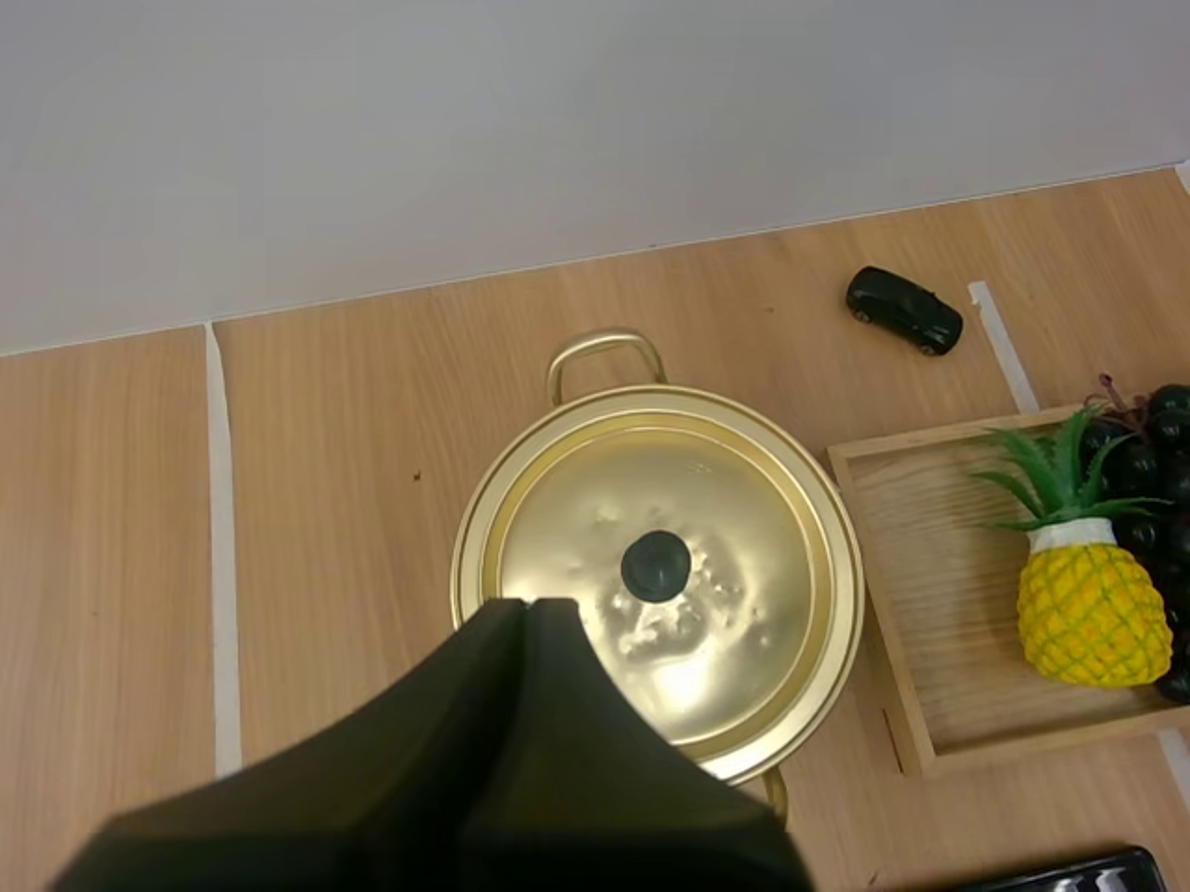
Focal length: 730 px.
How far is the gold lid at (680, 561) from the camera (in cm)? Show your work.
Actual span: about 17.1 cm
Edges: (498, 456), (852, 661)
Span in pixels = sqrt((852 - 498)^2 + (661 - 456)^2) = 409 px
Distance = focal length * actual span / span in pixels = 730 * 17.1 / 409 = 30.5 cm
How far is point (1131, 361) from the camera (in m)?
0.418
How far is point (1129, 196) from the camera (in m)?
0.457
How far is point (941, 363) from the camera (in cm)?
41.7
